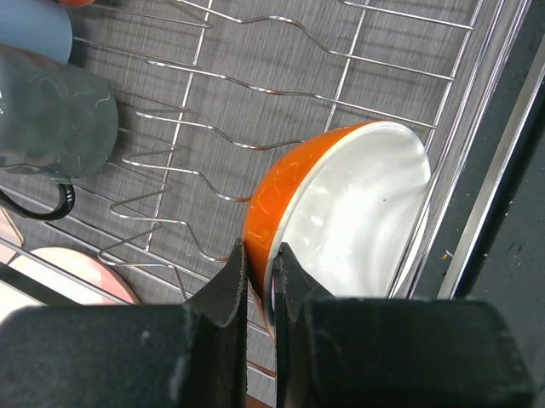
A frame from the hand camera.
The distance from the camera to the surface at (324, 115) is 24 centimeters.
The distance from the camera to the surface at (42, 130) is 21 centimeters.
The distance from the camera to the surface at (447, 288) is 23 centimeters.
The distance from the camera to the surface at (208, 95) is 27 centimeters.
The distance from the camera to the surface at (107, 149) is 26 centimeters.
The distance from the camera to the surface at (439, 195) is 22 centimeters.
